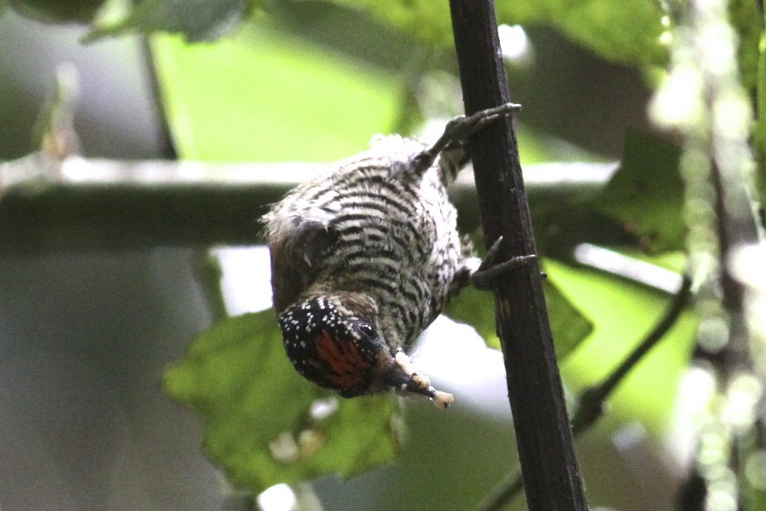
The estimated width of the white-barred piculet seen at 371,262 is 0.04 m.
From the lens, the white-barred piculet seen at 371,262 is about 0.33 m away.
